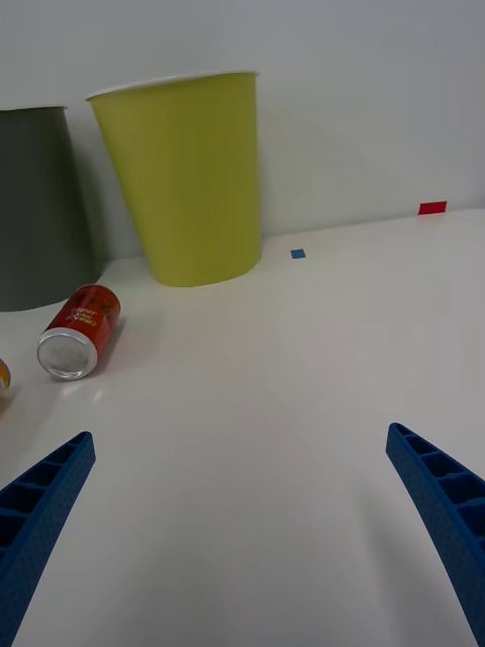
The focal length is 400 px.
Query: Where in the image do you see a red can, and how far from the camera (in mm)? Not visible? Then just say "can't see it".
Result: column 80, row 331, 338 mm
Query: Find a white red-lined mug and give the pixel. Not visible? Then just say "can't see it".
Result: can't see it
